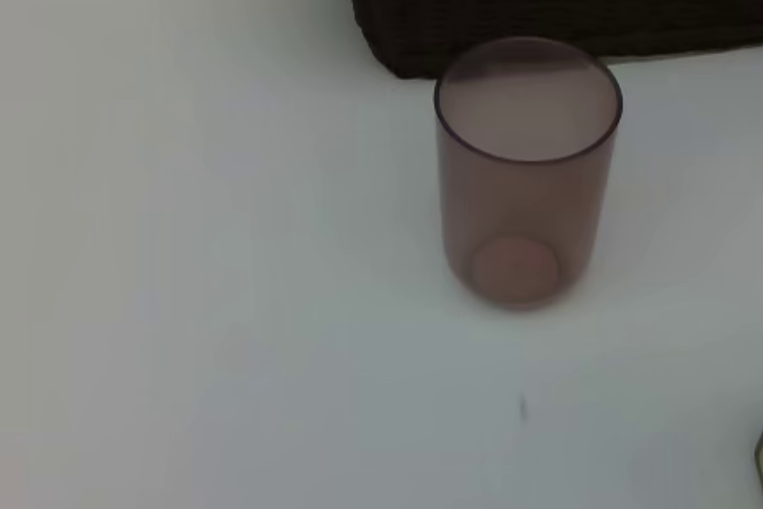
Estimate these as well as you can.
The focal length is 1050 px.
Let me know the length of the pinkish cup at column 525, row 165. 10.6 cm
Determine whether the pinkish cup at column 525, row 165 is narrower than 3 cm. no
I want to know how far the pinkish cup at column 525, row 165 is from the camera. 35.3 cm
